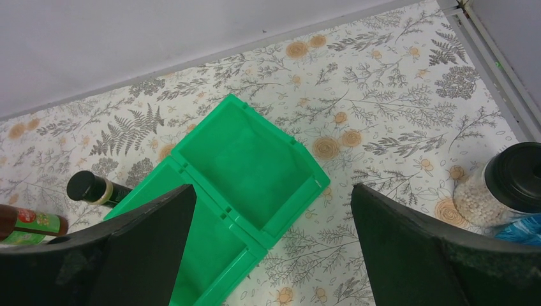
Operator: Tell me which way, left or right, the TCP should go for the binned brown bottle at pixel (27,225).
Robot: left
Operator: please estimate depth for the binned brown bottle at pixel (27,225)
(in mm)
Robot: 402
